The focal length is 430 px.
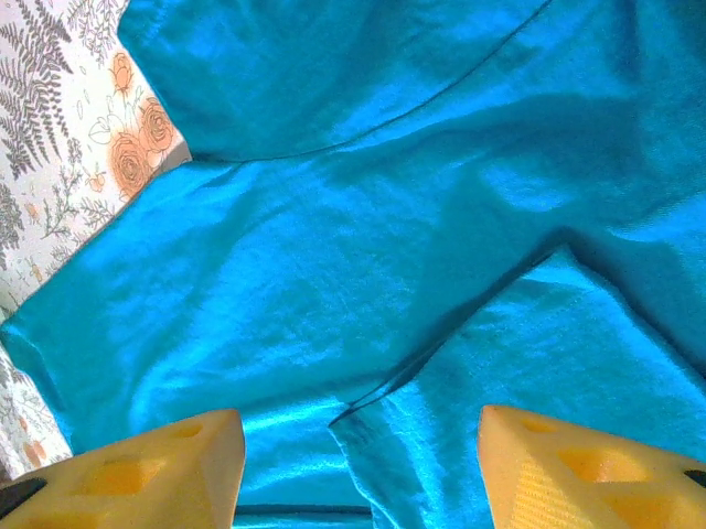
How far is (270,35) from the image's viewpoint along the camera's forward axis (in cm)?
18.4

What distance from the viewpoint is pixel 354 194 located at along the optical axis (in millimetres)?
190

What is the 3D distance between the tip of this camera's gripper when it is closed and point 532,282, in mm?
97

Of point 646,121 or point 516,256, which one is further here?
point 516,256

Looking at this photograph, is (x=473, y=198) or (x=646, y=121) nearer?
(x=646, y=121)

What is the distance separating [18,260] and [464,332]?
427 mm

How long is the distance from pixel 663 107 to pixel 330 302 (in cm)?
15.4

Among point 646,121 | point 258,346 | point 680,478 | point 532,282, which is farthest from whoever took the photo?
point 258,346

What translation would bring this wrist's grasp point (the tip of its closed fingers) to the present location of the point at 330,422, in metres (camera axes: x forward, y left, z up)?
(0.149, 0.016, -0.054)

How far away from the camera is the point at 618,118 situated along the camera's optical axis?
13.4 cm

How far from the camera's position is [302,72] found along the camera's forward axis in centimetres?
18.3

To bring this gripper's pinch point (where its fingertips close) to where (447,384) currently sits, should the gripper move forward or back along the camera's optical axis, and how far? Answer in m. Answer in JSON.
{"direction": "forward", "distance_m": 0.090}

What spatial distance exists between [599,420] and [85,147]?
0.34m

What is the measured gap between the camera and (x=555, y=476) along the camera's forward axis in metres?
0.06

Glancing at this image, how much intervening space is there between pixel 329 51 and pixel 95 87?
179 millimetres

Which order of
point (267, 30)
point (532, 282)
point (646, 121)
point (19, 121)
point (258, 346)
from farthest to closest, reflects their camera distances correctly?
1. point (19, 121)
2. point (258, 346)
3. point (267, 30)
4. point (532, 282)
5. point (646, 121)

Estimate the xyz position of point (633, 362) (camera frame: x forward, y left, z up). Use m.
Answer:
(0.152, -0.099, -0.035)

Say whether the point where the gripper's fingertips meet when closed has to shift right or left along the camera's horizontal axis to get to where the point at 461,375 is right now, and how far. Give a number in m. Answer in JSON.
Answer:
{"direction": "right", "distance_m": 0.044}

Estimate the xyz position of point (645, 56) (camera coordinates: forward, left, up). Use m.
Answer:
(0.125, -0.085, 0.061)

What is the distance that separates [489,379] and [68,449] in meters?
0.51

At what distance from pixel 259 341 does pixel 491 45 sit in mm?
191

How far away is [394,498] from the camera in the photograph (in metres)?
0.22

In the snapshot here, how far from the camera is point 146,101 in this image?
0.810 feet

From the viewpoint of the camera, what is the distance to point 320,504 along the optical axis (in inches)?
10.69

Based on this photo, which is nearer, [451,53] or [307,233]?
[451,53]

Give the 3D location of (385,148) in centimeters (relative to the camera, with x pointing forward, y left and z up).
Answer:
(17.7, -1.2, 4.8)

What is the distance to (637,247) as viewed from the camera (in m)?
0.14
